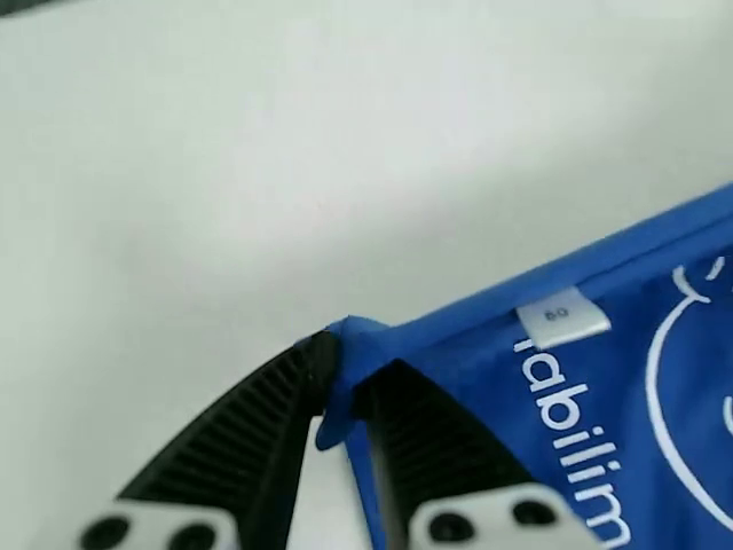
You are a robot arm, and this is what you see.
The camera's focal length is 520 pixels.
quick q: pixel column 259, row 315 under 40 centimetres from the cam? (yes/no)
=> yes
